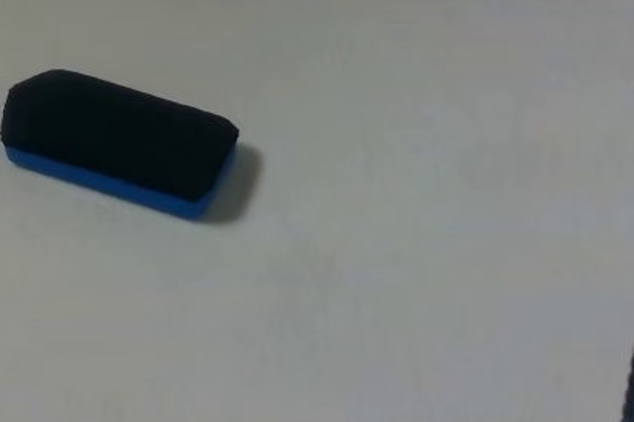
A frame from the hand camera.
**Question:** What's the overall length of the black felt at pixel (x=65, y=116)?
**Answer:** around 4.6 inches

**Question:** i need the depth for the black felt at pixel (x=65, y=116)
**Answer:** Estimated at 19.0 inches.

